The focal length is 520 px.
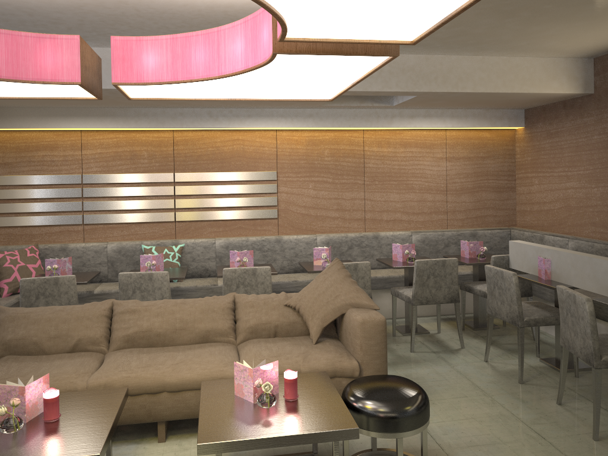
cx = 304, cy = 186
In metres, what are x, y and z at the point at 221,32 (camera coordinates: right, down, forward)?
(-0.36, -0.68, 2.30)

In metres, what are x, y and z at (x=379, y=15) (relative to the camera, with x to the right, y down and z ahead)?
(0.21, -0.49, 1.50)

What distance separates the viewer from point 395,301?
474cm

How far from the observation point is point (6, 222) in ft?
16.9

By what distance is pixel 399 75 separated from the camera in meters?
4.50

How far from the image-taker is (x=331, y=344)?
3292mm

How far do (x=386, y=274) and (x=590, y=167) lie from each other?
7.09 ft

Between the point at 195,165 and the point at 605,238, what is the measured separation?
13.0 ft

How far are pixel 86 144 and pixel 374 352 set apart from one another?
371 cm

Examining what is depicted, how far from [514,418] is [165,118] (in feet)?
13.0

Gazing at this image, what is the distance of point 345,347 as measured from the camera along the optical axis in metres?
3.29

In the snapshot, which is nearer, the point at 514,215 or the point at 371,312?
the point at 371,312

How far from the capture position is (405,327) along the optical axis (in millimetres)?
4970

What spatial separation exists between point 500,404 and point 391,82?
2.60 meters

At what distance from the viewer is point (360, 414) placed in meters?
2.38

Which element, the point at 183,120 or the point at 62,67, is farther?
the point at 183,120

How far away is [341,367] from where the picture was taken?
3.03 m

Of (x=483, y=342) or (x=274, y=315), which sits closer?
(x=274, y=315)

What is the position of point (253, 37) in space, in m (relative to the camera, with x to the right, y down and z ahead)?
(-0.21, -0.61, 2.14)

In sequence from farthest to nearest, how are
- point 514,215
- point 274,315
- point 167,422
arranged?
point 514,215 > point 274,315 > point 167,422

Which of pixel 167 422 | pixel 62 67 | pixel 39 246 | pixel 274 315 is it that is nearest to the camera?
pixel 62 67

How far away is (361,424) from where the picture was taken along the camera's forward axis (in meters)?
2.38

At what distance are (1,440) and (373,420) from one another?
1.55m
